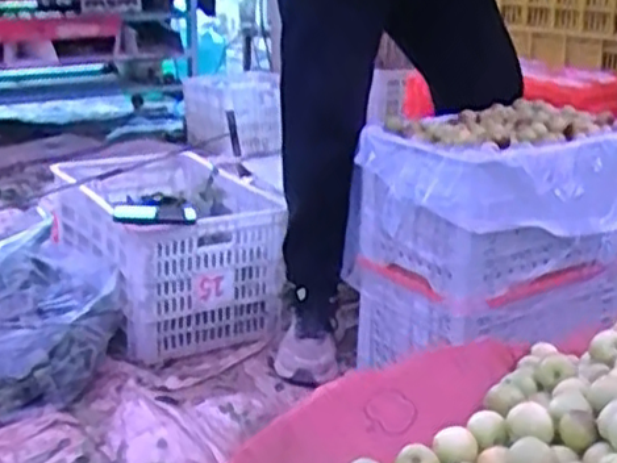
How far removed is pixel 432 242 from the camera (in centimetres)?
147.4

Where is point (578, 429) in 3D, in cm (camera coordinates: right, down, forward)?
(19.4, 14.2, 63.1)

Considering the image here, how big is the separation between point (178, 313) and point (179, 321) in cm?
1.9

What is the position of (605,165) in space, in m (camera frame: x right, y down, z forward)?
(0.515, -0.115, 1.523)

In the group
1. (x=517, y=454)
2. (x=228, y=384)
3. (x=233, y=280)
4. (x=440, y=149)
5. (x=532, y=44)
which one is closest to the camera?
(x=517, y=454)

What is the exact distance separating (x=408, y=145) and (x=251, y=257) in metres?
0.43

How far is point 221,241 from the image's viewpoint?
1712 millimetres

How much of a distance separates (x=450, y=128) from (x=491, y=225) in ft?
0.70

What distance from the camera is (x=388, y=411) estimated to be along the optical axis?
68.3cm

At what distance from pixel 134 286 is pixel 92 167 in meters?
0.41

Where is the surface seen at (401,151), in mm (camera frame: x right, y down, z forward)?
(162, -138, 1519)

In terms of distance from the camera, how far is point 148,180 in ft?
6.73

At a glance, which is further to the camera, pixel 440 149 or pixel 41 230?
pixel 41 230

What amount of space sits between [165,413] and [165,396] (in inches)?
2.49

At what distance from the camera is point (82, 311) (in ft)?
5.20

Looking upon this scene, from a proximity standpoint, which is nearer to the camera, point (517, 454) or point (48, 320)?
point (517, 454)

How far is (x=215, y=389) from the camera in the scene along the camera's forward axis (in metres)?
1.59

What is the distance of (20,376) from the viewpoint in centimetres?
145.0

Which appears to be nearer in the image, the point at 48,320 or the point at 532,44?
the point at 48,320

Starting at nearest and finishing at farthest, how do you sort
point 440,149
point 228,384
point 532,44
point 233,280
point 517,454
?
1. point 517,454
2. point 440,149
3. point 228,384
4. point 233,280
5. point 532,44

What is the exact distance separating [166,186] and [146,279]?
19.53 inches

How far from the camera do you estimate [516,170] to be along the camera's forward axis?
4.586 ft

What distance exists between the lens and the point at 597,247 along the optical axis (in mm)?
1522
